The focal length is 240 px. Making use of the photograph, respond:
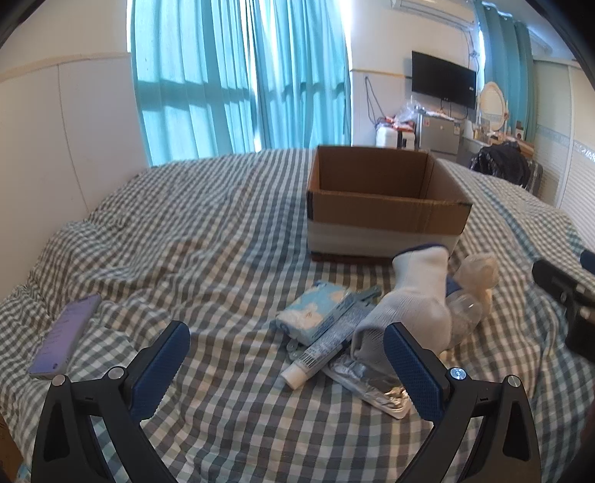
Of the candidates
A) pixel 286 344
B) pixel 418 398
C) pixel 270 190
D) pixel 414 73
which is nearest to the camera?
pixel 418 398

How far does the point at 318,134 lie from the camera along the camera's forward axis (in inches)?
86.63

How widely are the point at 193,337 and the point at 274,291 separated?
0.376ft

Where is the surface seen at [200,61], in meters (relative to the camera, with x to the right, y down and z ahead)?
(-0.537, -1.061, 0.988)

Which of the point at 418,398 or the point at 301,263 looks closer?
the point at 418,398

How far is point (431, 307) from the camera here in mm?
154

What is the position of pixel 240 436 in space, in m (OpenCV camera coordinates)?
(-0.045, 0.156, 0.139)

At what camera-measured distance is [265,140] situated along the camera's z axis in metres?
2.186

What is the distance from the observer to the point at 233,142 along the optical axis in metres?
1.568

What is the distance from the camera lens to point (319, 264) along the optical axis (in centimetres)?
32.0

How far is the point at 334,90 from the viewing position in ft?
6.261

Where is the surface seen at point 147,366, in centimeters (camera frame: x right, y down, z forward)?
(-5.2, 4.3, 6.2)

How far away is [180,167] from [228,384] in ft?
2.213

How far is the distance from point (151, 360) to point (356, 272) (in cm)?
27.3

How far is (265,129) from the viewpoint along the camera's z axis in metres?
2.126

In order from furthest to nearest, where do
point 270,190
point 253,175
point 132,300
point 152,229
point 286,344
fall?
1. point 253,175
2. point 270,190
3. point 152,229
4. point 132,300
5. point 286,344

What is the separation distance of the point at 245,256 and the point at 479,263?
0.299 m

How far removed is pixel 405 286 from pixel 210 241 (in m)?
0.289

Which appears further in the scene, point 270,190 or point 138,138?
point 138,138

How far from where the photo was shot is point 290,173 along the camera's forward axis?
54.7 centimetres

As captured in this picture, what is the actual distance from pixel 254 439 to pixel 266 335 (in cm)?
10.9

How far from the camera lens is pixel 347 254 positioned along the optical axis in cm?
30.8

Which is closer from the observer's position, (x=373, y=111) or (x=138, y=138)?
(x=138, y=138)
